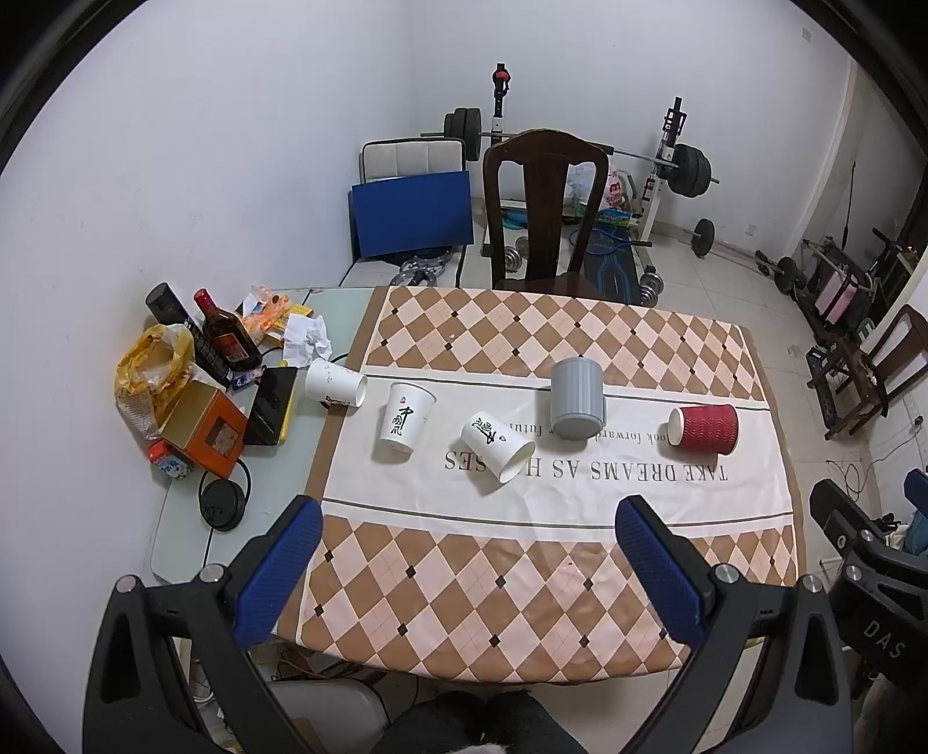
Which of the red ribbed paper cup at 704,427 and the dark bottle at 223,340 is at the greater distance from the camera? dark bottle
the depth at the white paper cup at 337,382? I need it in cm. 53.3
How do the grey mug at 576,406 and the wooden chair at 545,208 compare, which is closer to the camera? grey mug
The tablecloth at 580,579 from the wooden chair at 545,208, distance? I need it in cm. 105.6
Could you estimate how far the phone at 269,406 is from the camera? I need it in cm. 55.1
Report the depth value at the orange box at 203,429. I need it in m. 0.431
